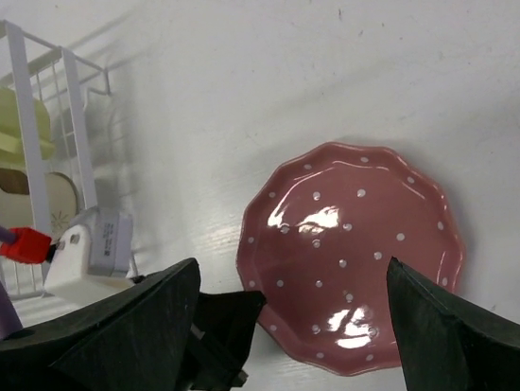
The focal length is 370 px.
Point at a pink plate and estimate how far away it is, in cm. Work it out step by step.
Pixel: (341, 208)
Edges: (280, 345), (409, 166)
Size in pixels = √((409 − 280)² + (345 − 166)²) = 221 px
Physical size ≈ 19.2 cm
Depth = focal length × physical size ÷ size in pixels = 370 × 19.2 ÷ 221 = 32.1 cm
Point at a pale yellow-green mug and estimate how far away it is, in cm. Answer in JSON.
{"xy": [8, 134], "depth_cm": 34.9}
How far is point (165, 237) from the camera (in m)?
0.407
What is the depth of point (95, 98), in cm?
44.6
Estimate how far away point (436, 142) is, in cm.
31.5
